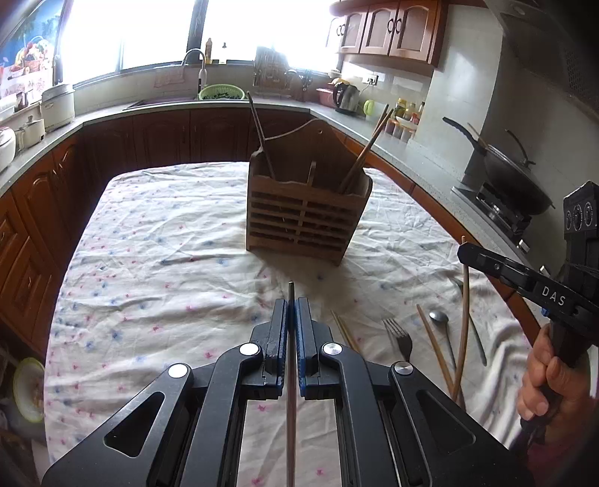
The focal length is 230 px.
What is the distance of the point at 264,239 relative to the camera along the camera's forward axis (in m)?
0.320

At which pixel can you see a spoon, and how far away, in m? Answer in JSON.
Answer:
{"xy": [440, 318], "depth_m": 0.278}

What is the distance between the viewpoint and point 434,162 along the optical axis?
0.842 m

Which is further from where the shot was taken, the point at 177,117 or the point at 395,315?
the point at 177,117

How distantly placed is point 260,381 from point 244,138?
4.636ft

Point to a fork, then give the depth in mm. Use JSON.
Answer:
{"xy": [403, 337], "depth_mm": 256}

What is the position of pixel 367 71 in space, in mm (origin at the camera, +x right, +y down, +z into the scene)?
(635, -1407, 1394)

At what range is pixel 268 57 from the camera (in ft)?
4.100

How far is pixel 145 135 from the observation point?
1.045 metres

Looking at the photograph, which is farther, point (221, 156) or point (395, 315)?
point (221, 156)

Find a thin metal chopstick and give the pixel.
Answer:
[291,375]

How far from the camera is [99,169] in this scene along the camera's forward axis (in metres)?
1.038

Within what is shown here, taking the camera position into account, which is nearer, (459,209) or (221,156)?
(459,209)

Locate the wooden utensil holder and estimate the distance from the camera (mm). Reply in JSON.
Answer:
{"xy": [309, 214], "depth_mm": 289}

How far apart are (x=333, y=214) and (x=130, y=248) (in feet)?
0.970

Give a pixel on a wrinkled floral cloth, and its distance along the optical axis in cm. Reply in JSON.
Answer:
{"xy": [157, 262], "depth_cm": 28.1}

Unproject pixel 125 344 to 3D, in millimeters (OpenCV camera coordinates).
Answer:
(-177, 108, 189)

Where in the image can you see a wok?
[517, 180]

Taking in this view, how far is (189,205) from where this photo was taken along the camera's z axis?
39.0 cm

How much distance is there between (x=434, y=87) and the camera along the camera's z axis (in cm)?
71.9

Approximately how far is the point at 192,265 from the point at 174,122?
3.861ft

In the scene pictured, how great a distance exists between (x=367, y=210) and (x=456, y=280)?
0.241 meters

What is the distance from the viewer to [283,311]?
0.114 m
